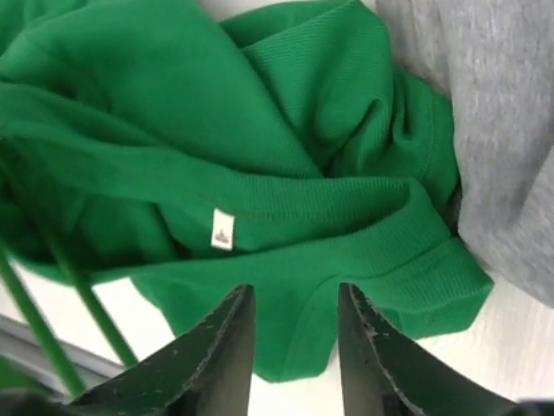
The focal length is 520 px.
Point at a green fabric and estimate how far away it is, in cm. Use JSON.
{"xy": [144, 115], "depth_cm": 27.4}
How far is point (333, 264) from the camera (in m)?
0.234
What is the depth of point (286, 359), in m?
0.276
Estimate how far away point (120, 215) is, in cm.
28.6
